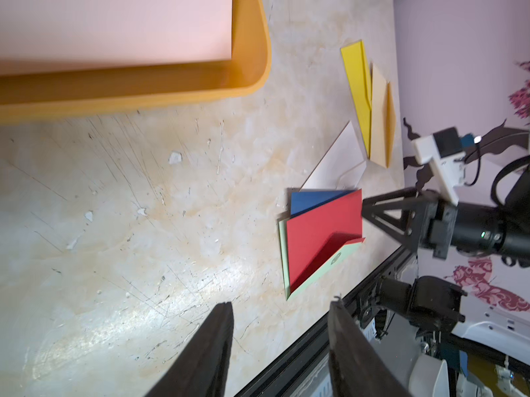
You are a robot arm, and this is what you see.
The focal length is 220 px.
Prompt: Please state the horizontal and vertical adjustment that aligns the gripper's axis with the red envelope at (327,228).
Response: Right 8.8cm and down 13.6cm

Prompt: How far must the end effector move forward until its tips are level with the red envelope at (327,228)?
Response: 24.8cm

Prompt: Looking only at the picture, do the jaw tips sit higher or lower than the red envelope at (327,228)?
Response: Lower

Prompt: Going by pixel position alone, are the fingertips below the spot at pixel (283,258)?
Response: Yes

